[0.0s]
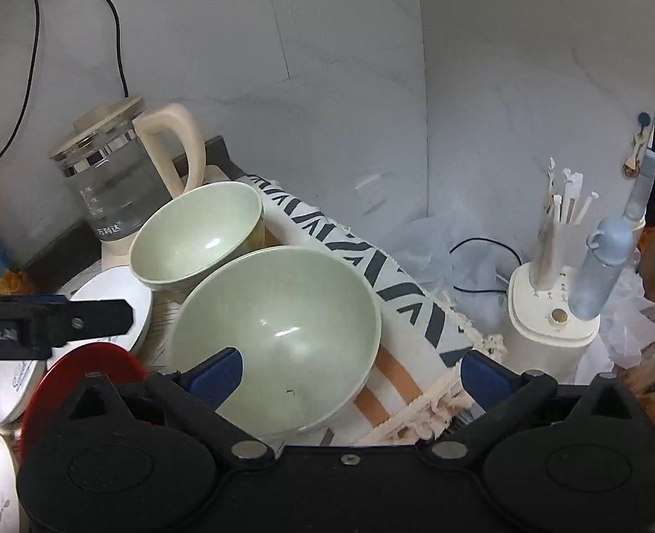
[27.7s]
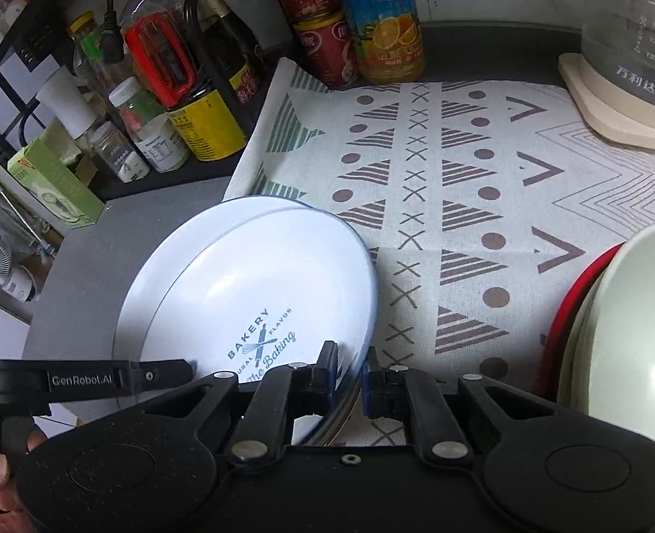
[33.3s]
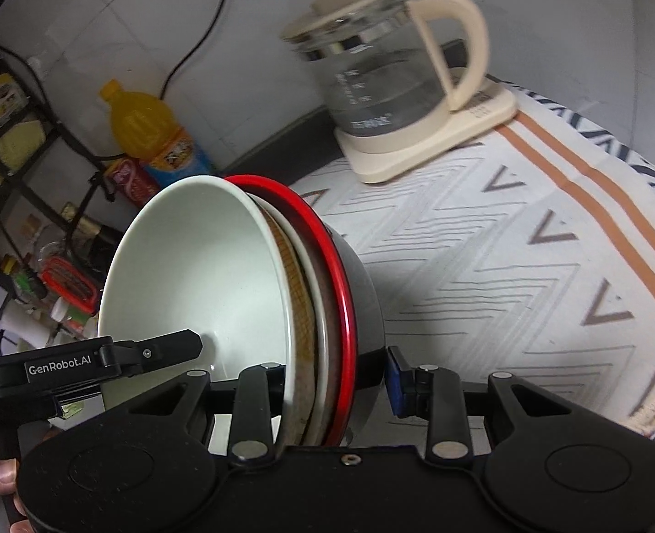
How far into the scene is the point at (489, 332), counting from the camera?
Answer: 24.1 centimeters
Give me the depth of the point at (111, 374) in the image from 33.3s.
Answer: 13.8 centimeters
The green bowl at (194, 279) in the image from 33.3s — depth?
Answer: 18.7 centimeters
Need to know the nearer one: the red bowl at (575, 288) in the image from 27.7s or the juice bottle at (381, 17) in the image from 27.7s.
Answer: the red bowl
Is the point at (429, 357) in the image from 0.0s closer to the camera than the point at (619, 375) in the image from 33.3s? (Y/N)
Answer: N
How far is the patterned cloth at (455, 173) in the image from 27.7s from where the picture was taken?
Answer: 27.2 centimeters
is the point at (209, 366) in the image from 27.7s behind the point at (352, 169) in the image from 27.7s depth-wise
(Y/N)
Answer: N
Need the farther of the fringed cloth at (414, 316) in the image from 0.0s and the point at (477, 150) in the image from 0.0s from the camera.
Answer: the point at (477, 150) in the image from 0.0s
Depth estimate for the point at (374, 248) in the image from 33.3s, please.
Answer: 34.7 centimeters
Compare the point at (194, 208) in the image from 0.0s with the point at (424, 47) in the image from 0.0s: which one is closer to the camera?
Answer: the point at (194, 208) in the image from 0.0s
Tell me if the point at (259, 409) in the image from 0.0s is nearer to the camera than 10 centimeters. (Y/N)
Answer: N
